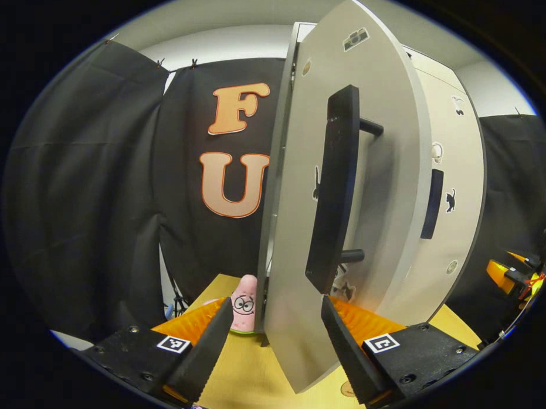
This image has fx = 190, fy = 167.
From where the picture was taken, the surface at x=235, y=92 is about 73 centimeters away.
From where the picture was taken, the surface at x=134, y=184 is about 65 centimeters away.
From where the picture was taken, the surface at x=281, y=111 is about 31 centimeters away.
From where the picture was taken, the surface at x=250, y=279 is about 47 centimeters away.
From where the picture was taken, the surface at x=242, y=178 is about 77 centimeters away.
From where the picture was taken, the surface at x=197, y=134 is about 77 centimeters away.
